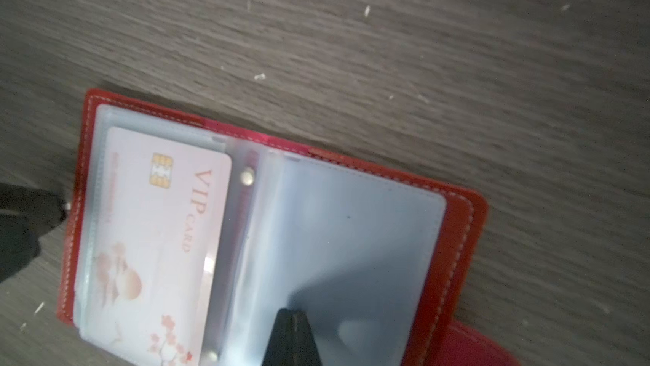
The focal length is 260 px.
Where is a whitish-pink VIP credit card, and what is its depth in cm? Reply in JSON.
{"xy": [165, 246], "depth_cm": 9.8}
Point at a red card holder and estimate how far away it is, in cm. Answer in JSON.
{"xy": [466, 222], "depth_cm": 8.2}
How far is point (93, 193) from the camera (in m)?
0.10
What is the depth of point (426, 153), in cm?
8.5
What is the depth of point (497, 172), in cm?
8.0
